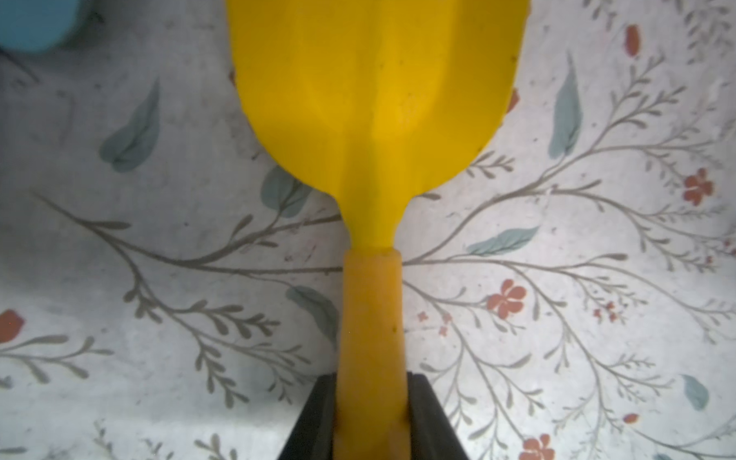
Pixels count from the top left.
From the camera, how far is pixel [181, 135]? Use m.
0.078 m

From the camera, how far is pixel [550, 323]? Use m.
0.108 m

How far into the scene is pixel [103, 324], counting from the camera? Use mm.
84 mm

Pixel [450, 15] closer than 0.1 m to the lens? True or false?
true

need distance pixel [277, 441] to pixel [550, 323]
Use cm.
11.2 cm

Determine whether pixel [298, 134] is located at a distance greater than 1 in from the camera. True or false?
true

